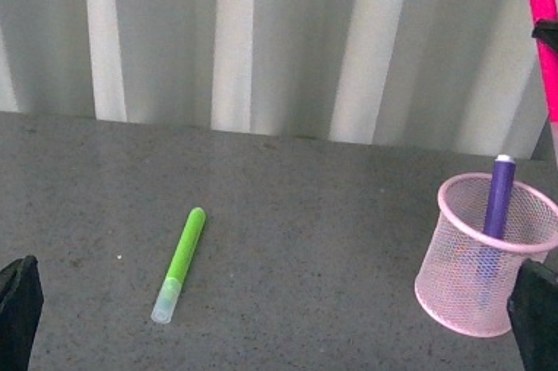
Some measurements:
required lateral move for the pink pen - right
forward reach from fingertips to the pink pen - 26.5 centimeters
